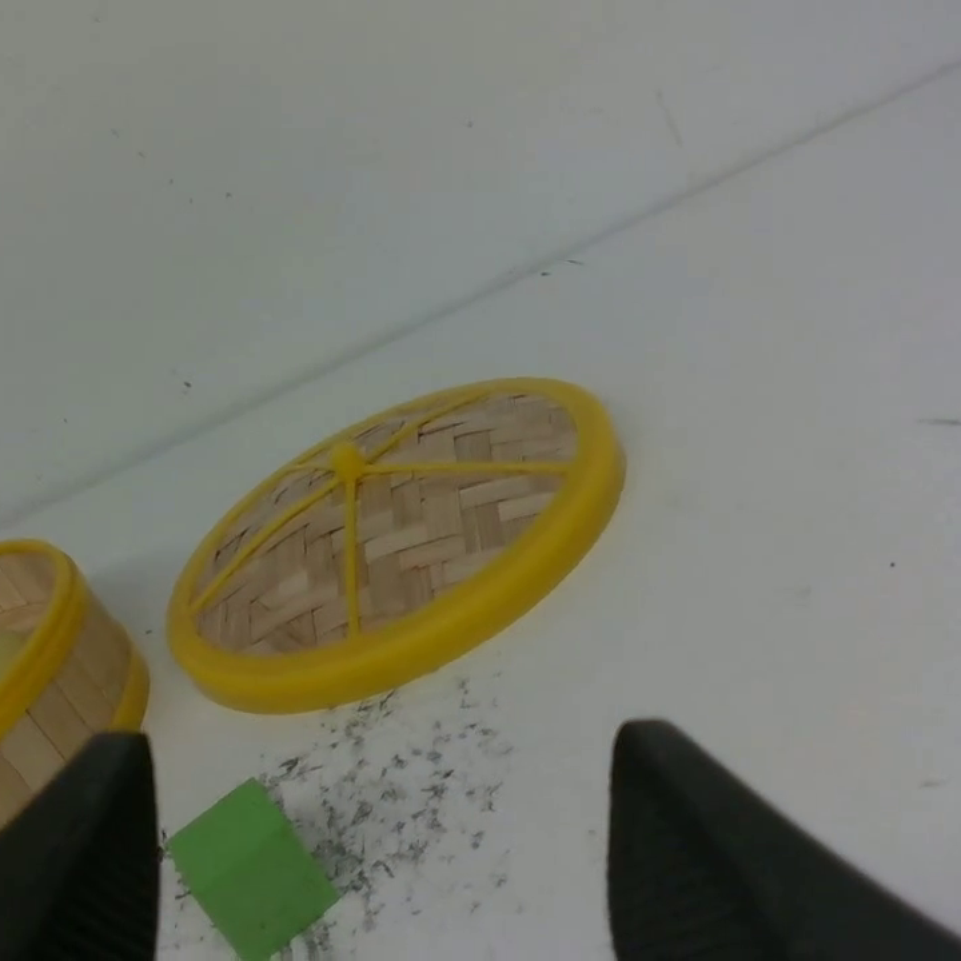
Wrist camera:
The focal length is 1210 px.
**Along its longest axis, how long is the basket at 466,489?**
21.2 cm.

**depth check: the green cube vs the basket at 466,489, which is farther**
The basket.

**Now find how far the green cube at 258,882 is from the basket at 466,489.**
20.1 cm.

